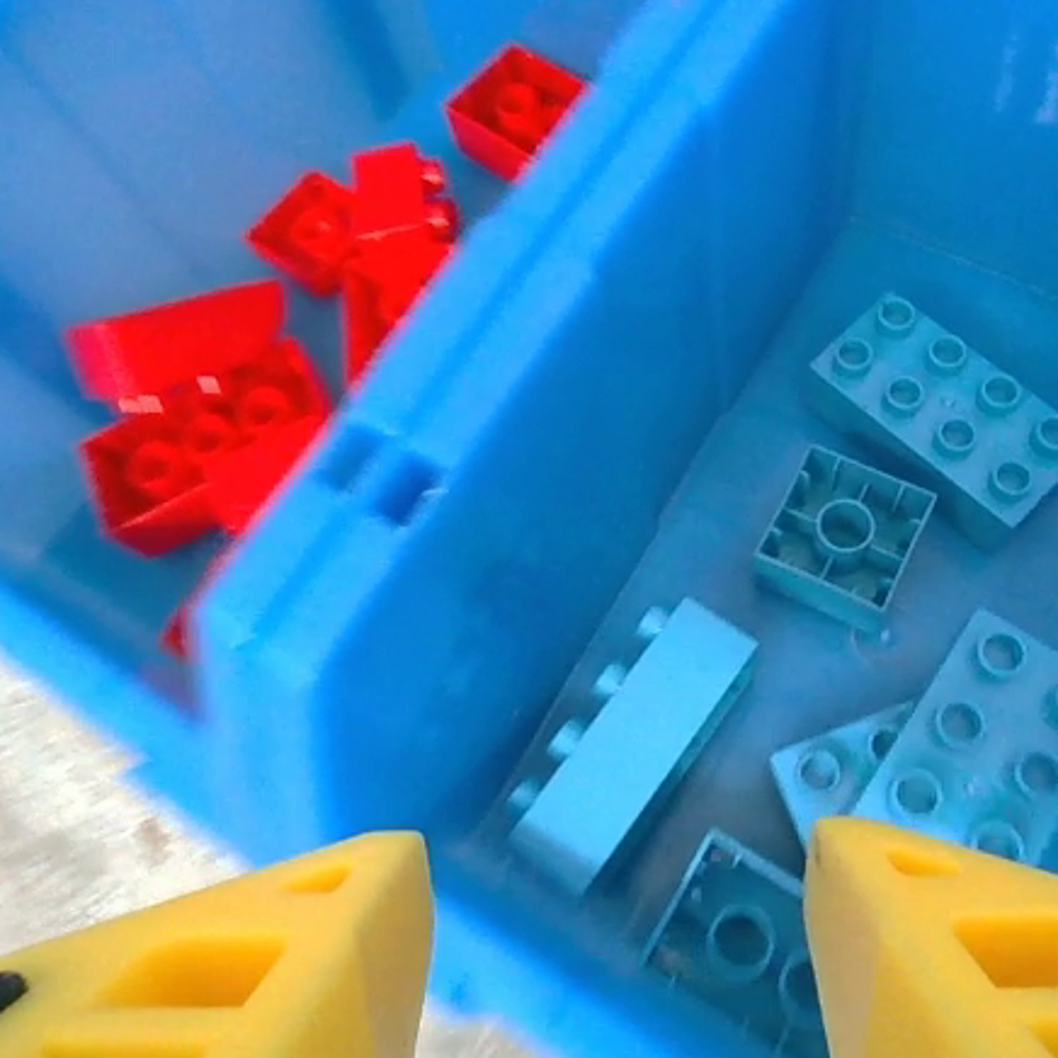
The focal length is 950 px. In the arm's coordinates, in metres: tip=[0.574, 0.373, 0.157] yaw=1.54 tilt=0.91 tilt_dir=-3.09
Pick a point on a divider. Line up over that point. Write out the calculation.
Divider: at (532, 365)
Going straight down, the gripper lands at: (679, 925)
Offset right in the image ~ -0.014 m
Offset up in the image ~ 0.076 m
Image right, in the arm's axes = (cos(yaw), sin(yaw)) = (cos(1.54), sin(1.54)) = (0.031, 1.000)
Image up, in the arm's axes = (-sin(yaw), cos(yaw)) = (-1.000, 0.031)
Move = offset right * image right + offset up * image up = -0.014 * (0.031, 1.000) + 0.076 * (-1.000, 0.031) = (-0.076, -0.012) m
Target = tip + move = (0.574, 0.373) + (-0.076, -0.012) = (0.498, 0.361) m
Length of the move = sqrt((-0.076)**2 + (-0.012)**2) = 0.077 m
Lined up already (within 0.02 m)? 0.077 >= 0.02, so no
